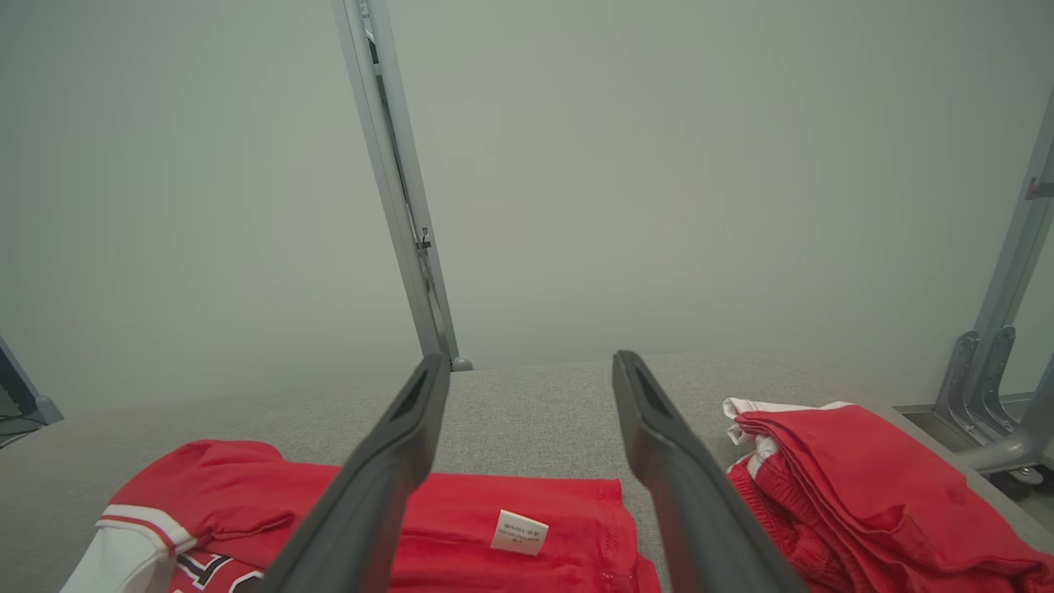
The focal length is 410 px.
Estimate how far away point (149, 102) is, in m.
0.645
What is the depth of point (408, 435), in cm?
7.9
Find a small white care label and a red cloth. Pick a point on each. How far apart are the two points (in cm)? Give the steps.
Small white care label: pixel (521, 532), depth ≈ 20.3 cm
Red cloth: pixel (876, 520), depth ≈ 19.9 cm
Difference across the image ≈ 18.1 cm
Depth difference = 20.3 − 19.9 = 0.4 cm
Straight-line distance = √(difference across the image² + depth difference²) = √(18.1² + 0.4²) = 18.1 cm
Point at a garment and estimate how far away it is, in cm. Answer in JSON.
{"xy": [199, 521], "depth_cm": 23.9}
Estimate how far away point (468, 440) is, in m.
0.369
